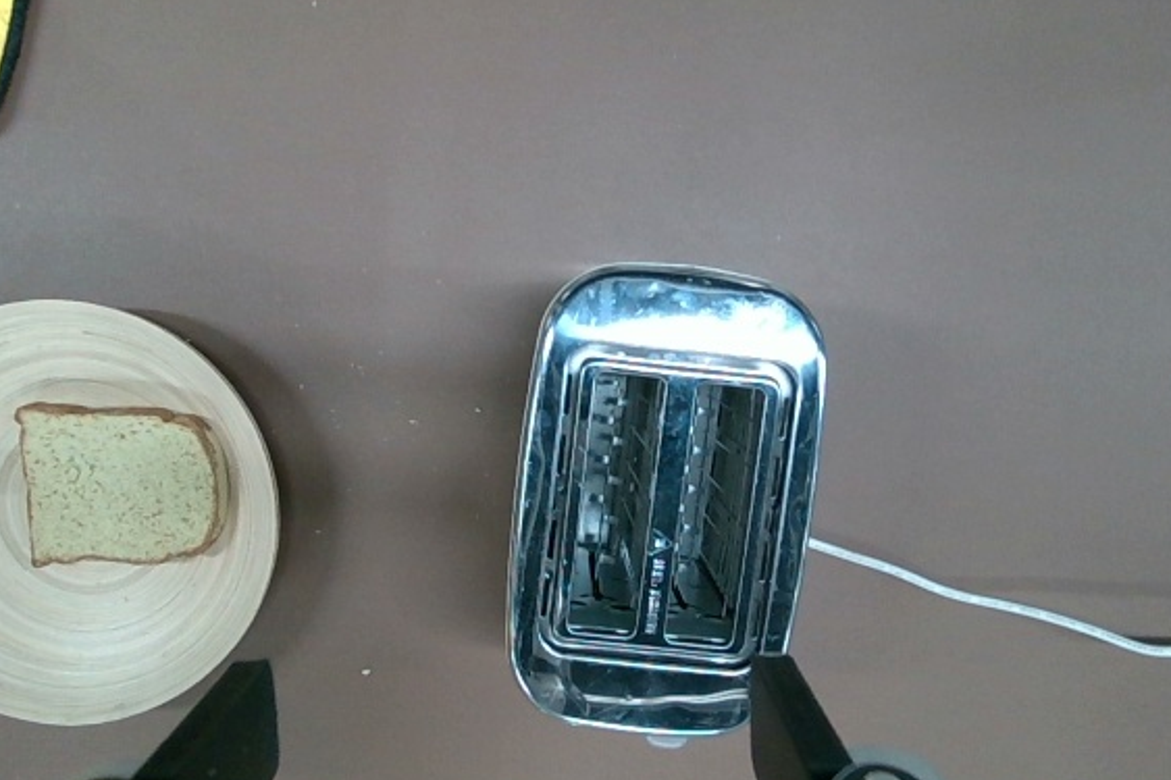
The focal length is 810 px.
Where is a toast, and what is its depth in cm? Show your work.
Pixel: (123, 481)
Endpoints: (27, 485), (227, 481)
Size in the image = √((227 - 27)² + (485 - 481)²) = 200 px
Physical size ≈ 14.6 cm
Depth = focal length · physical size / size in the image = 810 · 14.6 / 200 = 59.1 cm
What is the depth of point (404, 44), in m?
0.571
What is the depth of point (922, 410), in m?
0.595
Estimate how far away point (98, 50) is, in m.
0.570
